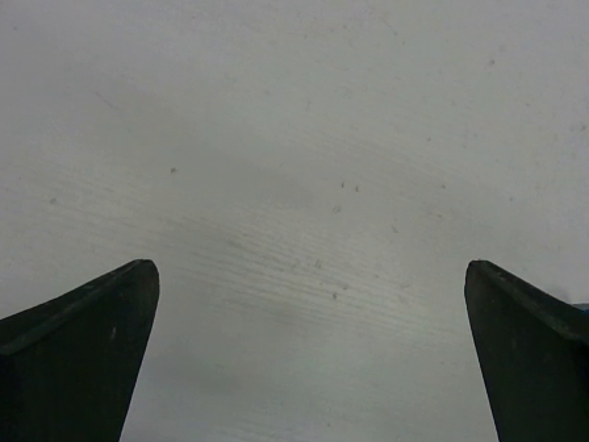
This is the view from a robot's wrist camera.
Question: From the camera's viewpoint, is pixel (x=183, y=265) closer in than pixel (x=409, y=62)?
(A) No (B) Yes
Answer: (B)

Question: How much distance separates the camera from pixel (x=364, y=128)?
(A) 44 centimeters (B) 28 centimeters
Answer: (B)

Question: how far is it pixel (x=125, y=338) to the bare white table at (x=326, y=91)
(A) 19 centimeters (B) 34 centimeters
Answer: (A)

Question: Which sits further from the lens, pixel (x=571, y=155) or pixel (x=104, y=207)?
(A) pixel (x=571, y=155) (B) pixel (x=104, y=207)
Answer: (A)

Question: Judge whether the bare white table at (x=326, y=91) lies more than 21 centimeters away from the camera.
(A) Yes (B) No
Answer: (A)

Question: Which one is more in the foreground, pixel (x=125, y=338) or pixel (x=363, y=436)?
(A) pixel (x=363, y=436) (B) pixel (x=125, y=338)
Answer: (B)

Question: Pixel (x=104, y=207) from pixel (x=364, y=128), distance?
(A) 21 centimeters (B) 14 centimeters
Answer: (B)

